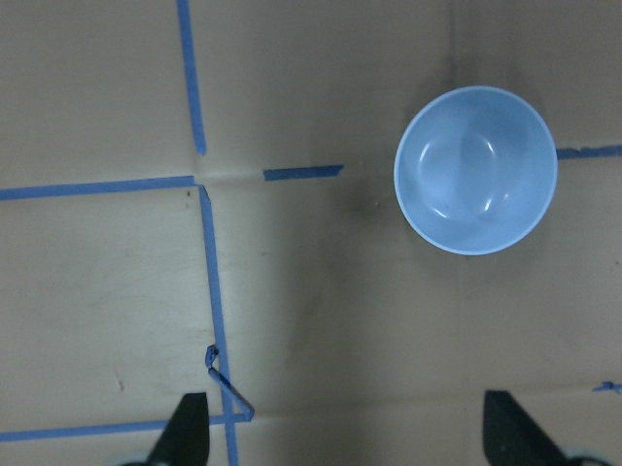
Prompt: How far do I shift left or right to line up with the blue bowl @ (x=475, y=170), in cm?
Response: 13.2 centimeters right

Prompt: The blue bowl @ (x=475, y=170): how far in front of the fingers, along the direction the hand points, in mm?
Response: About 260 millimeters

